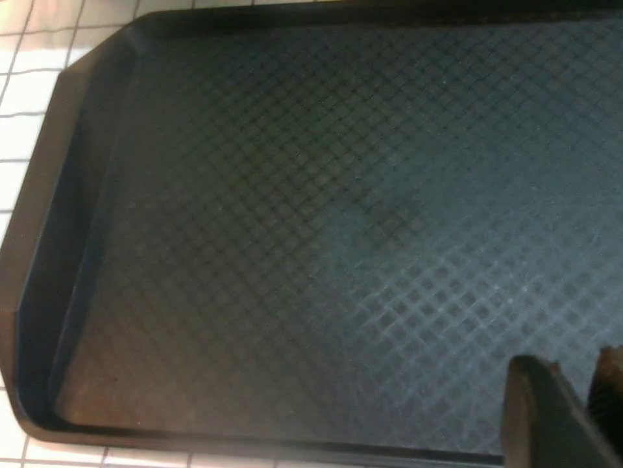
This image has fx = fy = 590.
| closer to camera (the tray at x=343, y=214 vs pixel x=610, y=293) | pixel x=610, y=293 |
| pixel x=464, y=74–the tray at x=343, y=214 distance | 5 inches |
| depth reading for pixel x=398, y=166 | 15 inches |
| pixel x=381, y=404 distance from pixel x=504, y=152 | 7 inches |
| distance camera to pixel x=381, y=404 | 12 inches |
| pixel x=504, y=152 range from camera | 14 inches |
